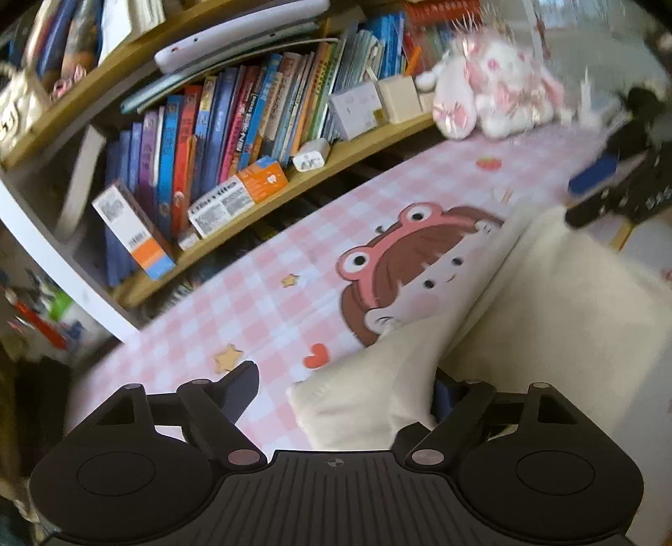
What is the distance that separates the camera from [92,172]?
0.30 m

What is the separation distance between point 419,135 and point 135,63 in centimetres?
44.1

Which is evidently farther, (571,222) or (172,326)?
(172,326)

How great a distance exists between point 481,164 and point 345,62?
0.26m

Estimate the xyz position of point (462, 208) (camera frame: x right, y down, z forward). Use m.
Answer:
(0.140, -0.089, 0.323)

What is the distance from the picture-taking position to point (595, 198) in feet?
0.55

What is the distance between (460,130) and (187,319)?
0.47m

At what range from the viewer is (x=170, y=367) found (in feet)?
1.06

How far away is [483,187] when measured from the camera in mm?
336

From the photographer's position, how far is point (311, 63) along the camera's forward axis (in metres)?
0.38

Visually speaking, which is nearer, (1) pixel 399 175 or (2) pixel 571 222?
(2) pixel 571 222

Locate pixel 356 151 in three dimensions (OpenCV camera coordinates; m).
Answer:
(0.028, -0.198, 0.425)

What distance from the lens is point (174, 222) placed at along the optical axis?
41.9 cm

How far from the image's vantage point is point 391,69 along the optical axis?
0.43 m

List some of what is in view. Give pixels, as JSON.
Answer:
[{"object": "cream garment", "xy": [558, 303]}]

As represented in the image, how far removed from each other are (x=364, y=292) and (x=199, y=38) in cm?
31.9

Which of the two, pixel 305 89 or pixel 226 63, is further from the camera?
pixel 305 89

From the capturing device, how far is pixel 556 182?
297 millimetres
